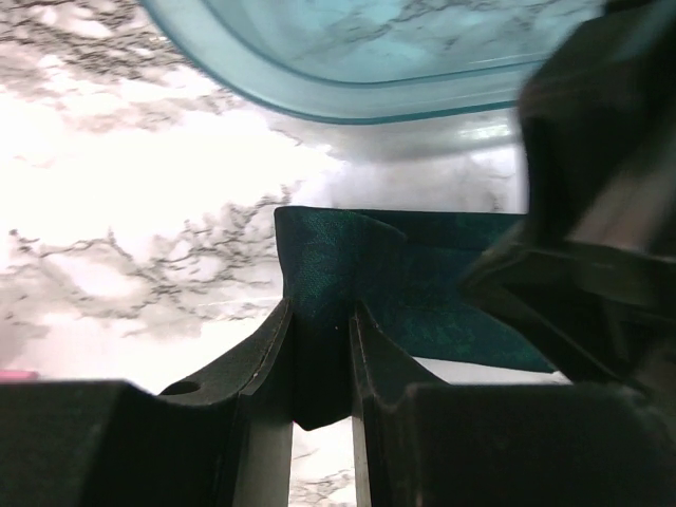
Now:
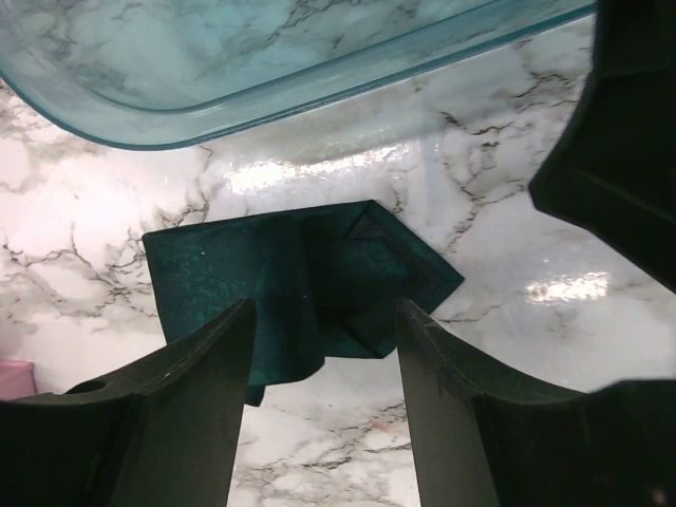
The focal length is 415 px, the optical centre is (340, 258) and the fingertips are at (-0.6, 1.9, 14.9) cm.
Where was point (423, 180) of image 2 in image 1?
[520, 187]
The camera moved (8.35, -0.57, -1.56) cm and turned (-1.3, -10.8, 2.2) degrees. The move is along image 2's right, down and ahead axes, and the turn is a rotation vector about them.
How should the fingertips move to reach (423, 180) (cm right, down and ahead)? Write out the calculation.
In image 1: (520, 187)
Lens distortion: small
Corrected for the turn = (520, 187) rotated by (1.3, 10.8, -2.2) degrees = (620, 160)
Shift in x = 620 - 423 = 197 px
Pixels from centre = 620 - 340 = 280 px
Depth = (focal length * move right - pixels from centre * move ahead) / shift = (415 * 8.35 - 280 * (-1.56)) / 197 = (3465.25 - (-436.8)) / 197 = 3902.05 / 197 = 19.8 cm
Right of the camera = (x - centre x) * depth / focal length = (423 - 340) * 19.8 / 415 = 4.0 cm
Down from the camera = (y - centre y) * depth / focal length = (180 - 258) * 19.8 / 415 = -3.7 cm
From the fingertips = (right, down, depth) - fingertips = (4.0, -3.7, 19.8) - (-0.6, 1.9, 14.9) = (4.6, -5.6, 4.9) cm
Would closing now pinch that exact spot? no
